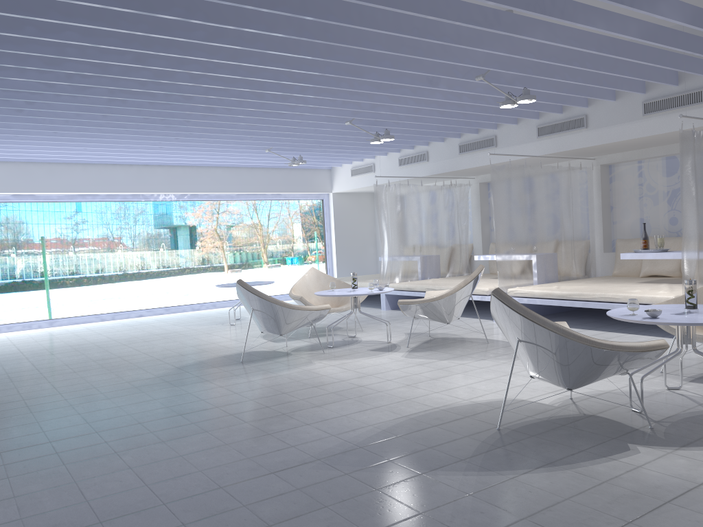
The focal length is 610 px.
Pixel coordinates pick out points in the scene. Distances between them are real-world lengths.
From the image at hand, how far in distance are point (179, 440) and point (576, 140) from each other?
588 centimetres

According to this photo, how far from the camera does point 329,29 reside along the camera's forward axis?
4.29 metres

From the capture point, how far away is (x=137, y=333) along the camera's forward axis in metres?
7.89

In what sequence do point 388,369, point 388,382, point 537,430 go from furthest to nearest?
point 388,369, point 388,382, point 537,430

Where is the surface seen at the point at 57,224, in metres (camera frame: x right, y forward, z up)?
(-5.16, 10.69, 0.68)

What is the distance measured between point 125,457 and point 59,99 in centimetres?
377

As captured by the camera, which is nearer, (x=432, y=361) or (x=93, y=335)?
(x=432, y=361)

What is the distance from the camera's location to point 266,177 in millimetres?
10995

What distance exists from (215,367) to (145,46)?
269 cm

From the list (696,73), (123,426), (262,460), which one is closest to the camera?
(262,460)

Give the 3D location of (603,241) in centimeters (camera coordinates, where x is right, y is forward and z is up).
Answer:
(338, 818, 29)

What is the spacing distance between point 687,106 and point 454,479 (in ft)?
17.3

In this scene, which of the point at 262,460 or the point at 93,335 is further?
the point at 93,335

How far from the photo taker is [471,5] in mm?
4096

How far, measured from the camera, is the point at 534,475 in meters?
2.61

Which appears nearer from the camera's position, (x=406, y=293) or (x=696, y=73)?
(x=696, y=73)

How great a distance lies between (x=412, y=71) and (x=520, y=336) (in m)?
2.82

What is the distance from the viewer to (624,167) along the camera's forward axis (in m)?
8.07

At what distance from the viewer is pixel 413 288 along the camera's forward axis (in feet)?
27.5

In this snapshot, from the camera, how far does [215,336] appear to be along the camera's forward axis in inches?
286

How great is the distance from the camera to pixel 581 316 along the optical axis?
285 inches

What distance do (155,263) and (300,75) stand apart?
23.9 feet

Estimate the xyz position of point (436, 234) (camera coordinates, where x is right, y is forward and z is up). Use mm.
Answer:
(1329, 9545, 457)
